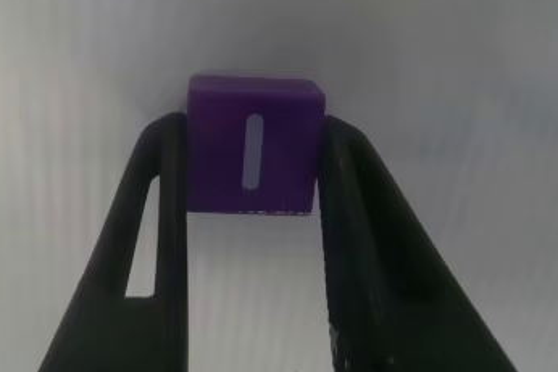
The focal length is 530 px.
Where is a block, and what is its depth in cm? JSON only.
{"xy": [254, 116], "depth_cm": 11.5}
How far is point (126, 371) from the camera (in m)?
0.068
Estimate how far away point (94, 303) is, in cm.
7.7
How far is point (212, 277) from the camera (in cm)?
14.1
